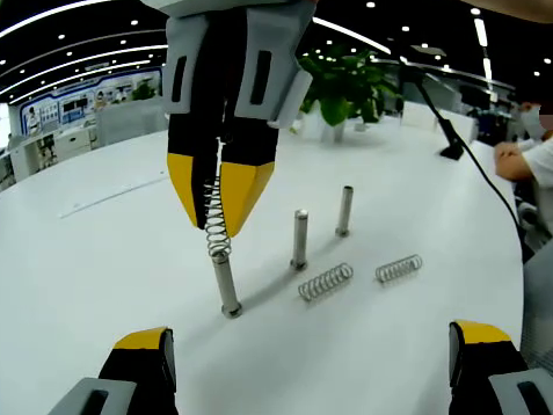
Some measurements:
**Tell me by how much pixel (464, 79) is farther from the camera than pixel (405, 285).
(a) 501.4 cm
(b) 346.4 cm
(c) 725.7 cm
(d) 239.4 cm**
b

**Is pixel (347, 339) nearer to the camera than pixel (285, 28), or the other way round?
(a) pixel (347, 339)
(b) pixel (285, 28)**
b

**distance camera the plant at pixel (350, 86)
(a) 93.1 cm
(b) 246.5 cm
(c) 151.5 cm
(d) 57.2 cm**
d

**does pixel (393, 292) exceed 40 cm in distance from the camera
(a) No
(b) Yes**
a

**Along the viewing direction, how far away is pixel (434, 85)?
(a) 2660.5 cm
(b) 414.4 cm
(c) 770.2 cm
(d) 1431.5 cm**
b

